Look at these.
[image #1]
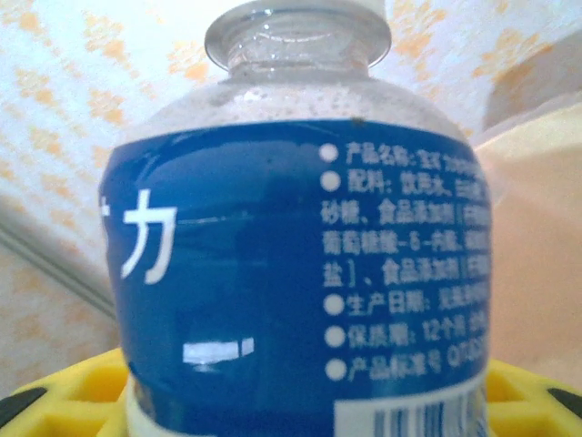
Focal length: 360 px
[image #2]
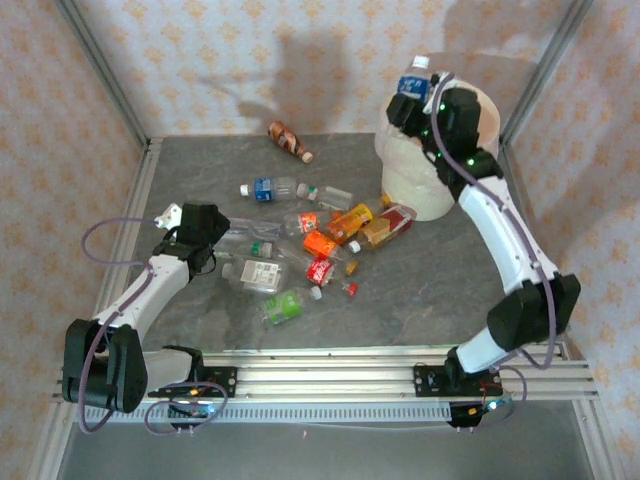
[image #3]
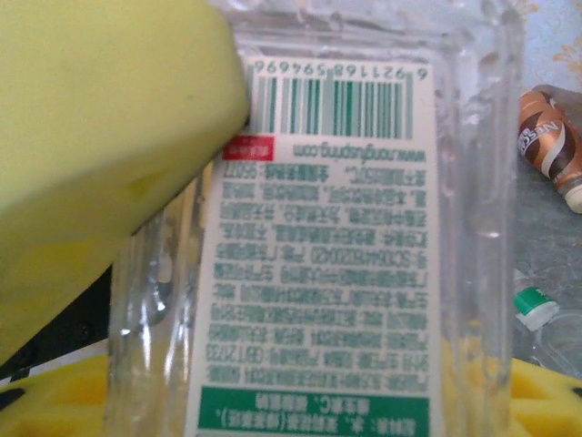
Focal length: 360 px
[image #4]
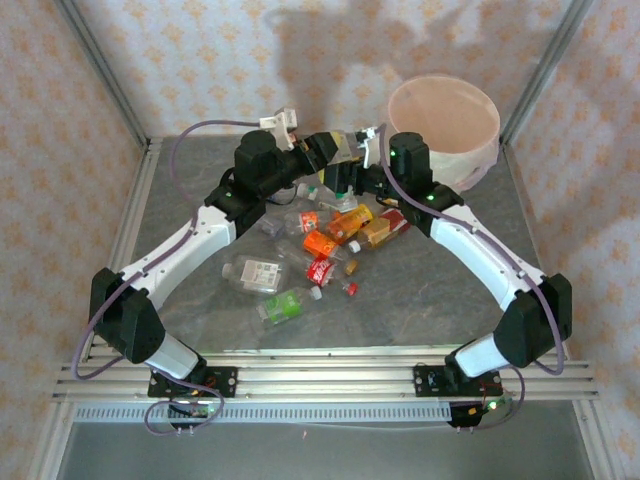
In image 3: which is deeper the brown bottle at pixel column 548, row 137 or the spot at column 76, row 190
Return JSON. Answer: {"answer": "brown bottle at pixel column 548, row 137"}
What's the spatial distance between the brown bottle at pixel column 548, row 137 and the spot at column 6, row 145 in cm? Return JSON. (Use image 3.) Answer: {"answer_cm": 49.3}
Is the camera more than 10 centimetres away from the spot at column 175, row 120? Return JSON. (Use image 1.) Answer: {"answer": false}
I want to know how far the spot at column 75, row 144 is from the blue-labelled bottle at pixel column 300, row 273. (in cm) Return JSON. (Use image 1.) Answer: {"answer_cm": 55.7}
